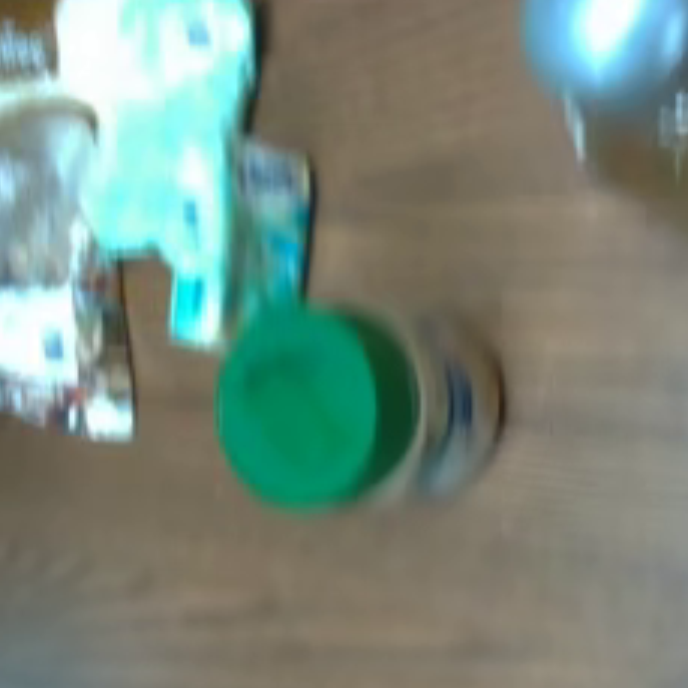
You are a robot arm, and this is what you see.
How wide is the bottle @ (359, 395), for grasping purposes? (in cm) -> 5.8
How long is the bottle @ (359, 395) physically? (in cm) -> 9.9
